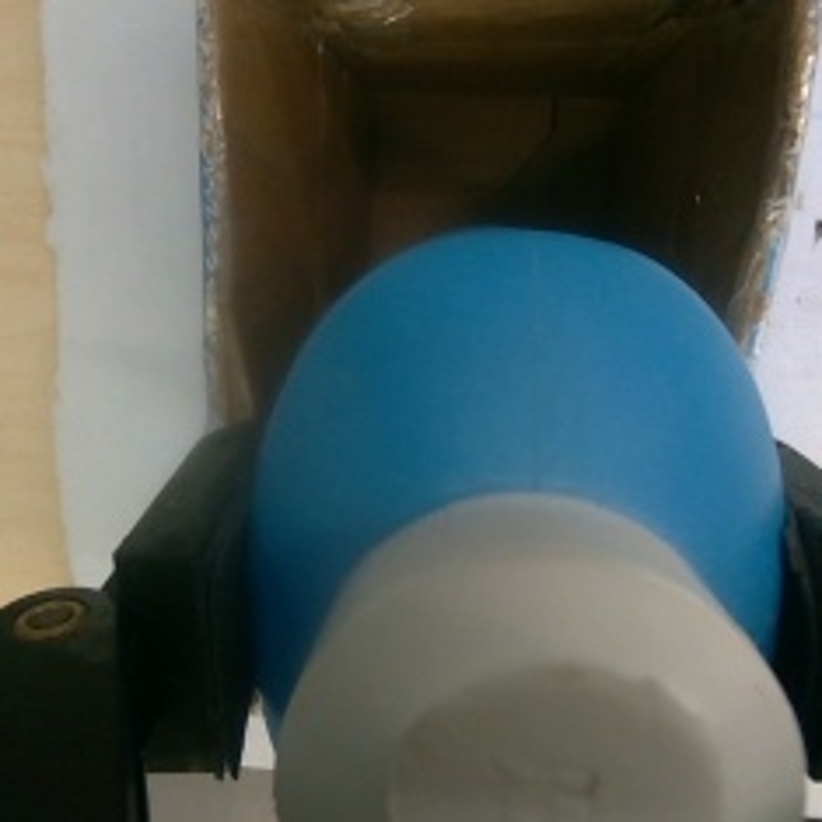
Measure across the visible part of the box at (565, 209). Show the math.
True size ≈ 10.2 cm
Opposite edges: (208, 209), (781, 209)
Apparent size = 781 - 208 = 573 px
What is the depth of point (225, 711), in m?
0.076
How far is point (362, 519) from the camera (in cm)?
7.3
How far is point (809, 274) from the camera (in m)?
0.290
